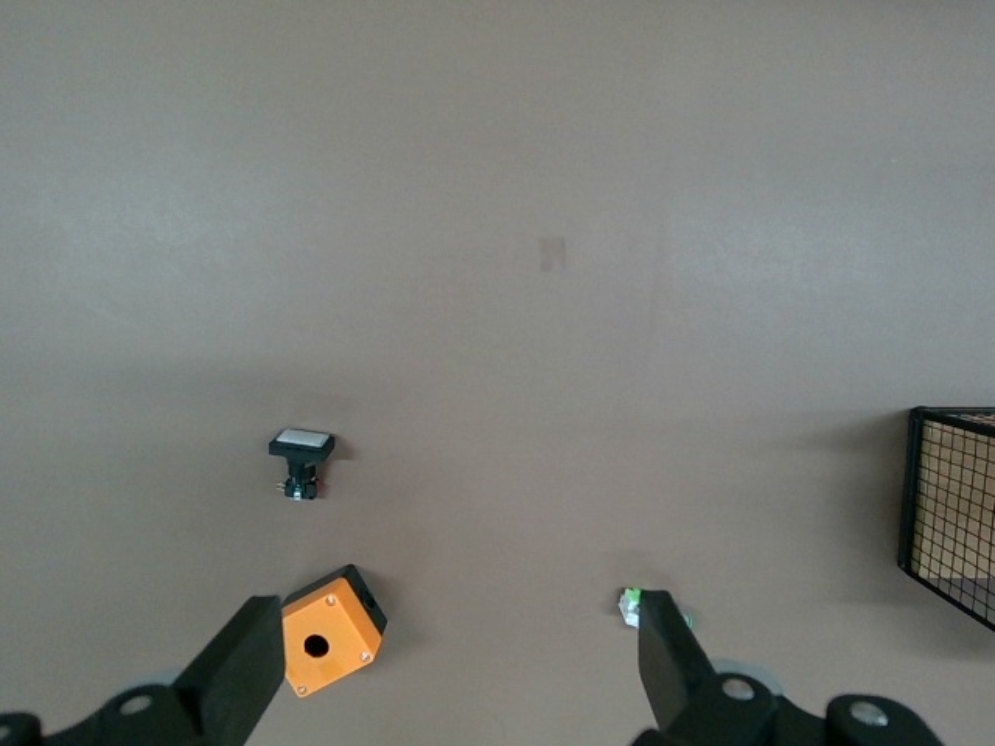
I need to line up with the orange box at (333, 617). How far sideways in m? 0.132 metres to the left
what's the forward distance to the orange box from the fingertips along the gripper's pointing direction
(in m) 0.326 metres
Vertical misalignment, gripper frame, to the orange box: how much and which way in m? 0.167 metres down
